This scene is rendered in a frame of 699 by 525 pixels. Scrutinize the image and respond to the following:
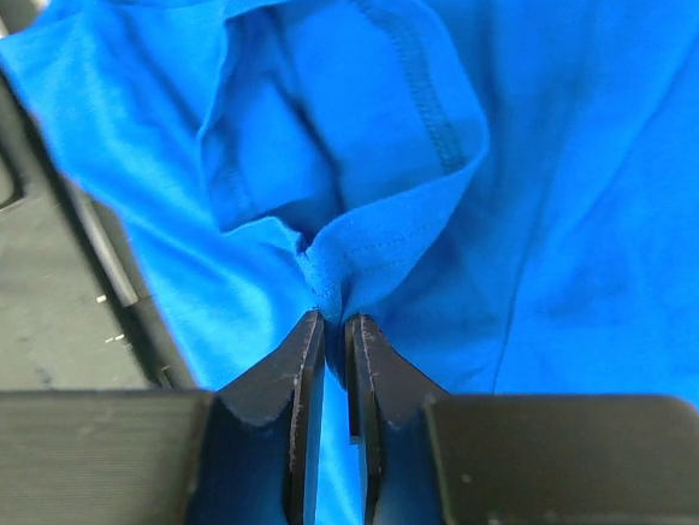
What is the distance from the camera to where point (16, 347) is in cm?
26.2

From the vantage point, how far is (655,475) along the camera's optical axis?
31 millimetres

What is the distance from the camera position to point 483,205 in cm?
17.9

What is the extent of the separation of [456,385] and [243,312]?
0.100m

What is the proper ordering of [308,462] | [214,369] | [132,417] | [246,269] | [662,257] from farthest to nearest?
[214,369], [246,269], [662,257], [308,462], [132,417]

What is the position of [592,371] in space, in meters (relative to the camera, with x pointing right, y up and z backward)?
(0.098, -0.044, -0.189)

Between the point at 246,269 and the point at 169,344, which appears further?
the point at 169,344

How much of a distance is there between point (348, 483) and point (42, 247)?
200mm

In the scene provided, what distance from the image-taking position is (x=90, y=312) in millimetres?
249

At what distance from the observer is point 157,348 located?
260mm

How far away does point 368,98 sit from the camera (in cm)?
17.8

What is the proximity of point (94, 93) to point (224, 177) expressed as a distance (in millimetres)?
61

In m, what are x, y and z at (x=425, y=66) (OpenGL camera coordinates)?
(0.027, 0.071, -0.171)

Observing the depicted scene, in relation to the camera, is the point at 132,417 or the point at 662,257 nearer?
the point at 132,417

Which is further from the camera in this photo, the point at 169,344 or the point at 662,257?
the point at 169,344

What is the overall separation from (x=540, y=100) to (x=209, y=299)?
16.2 centimetres

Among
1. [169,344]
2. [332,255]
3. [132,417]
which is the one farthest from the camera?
[169,344]

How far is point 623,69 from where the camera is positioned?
159mm

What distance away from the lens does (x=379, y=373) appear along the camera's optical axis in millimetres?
91

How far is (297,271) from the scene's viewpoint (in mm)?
207

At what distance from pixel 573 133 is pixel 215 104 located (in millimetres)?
136

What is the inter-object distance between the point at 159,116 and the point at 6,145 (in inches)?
3.95

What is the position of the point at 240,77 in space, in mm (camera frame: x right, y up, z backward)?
(-44, 73, -187)
